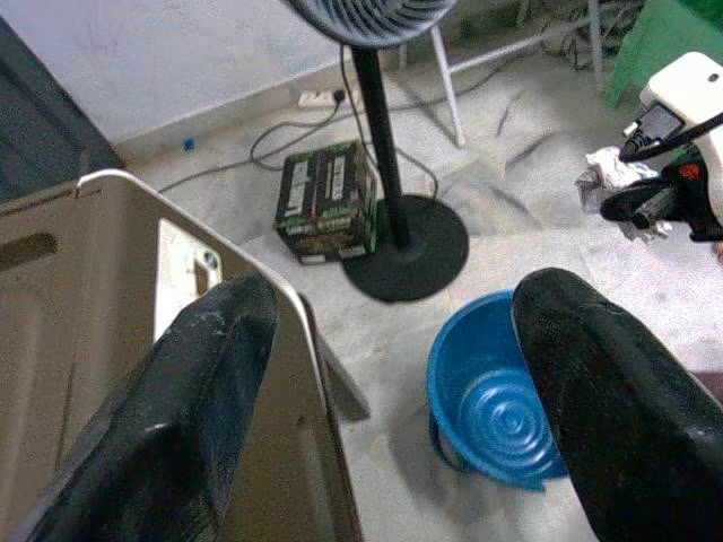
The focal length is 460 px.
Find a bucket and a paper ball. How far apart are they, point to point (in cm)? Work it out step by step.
Bucket: pixel (497, 394), depth ≈ 83.6 cm
Paper ball: pixel (606, 178), depth ≈ 32.8 cm
Gap in the image plane ≈ 29.7 cm
Depth gap = 83.6 - 32.8 = 50.8 cm
Distance = sqrt(gap in the image plane^2 + depth gap^2) = sqrt(29.7^2 + 50.8^2) = 58.8 cm
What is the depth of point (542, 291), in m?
0.09
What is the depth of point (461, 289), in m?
0.95
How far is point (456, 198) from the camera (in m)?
1.06
